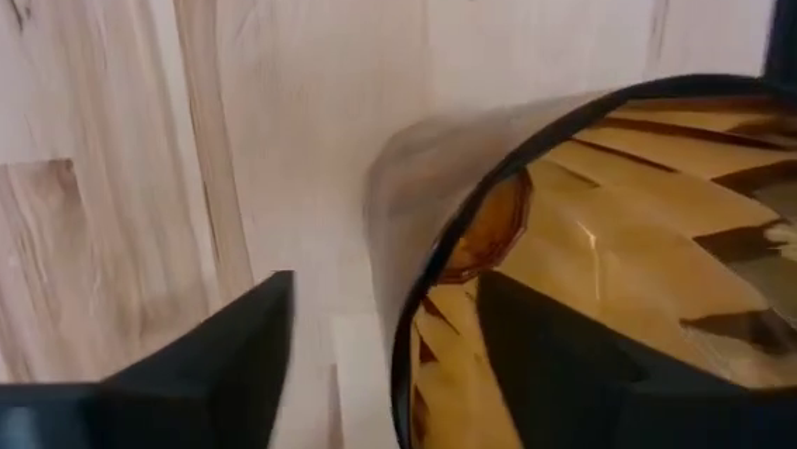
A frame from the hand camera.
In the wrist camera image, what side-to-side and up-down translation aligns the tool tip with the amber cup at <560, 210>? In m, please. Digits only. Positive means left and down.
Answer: -0.051, -0.011
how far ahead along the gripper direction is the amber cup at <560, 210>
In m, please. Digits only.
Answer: 0.028
